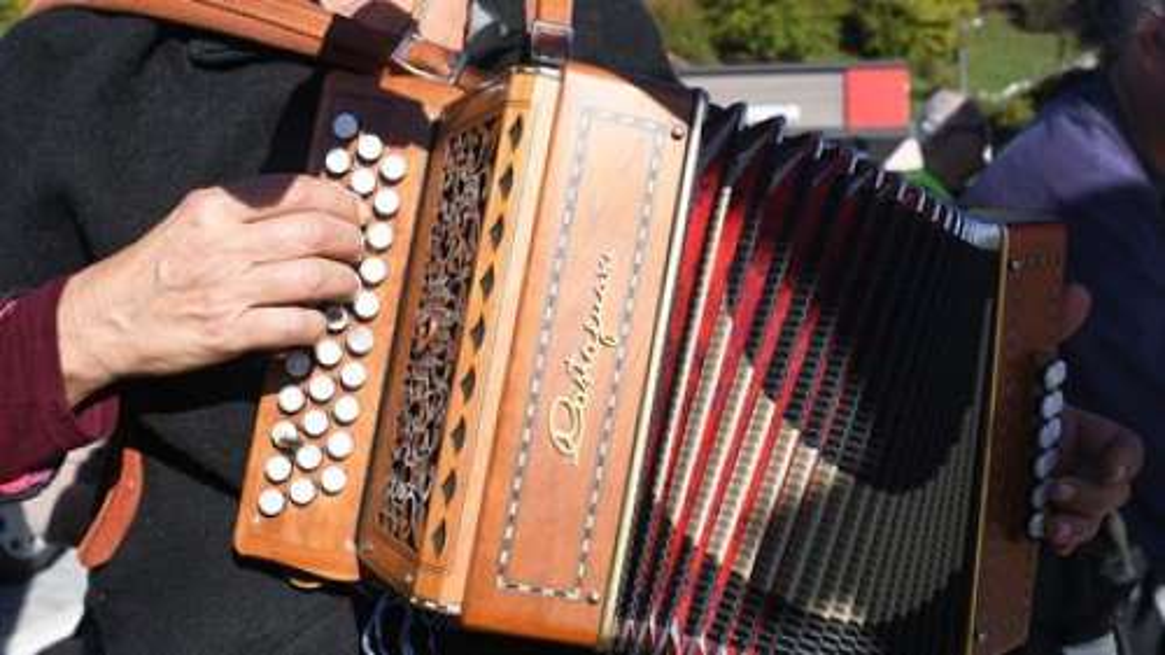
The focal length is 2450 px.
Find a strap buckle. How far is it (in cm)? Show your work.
Position in the image: (429, 59)
Opposite edges: (397, 45), (462, 73)
Apparent span = sqrt((462 - 397)^2 + (73 - 45)^2) = 71 px
Real span ≈ 3.9 cm
Depth = focal length * real span / apparent span = 2450 * 3.9 / 71 = 134.6 cm
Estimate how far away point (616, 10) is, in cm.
150.6
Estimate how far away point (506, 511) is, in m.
1.28
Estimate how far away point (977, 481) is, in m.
1.53
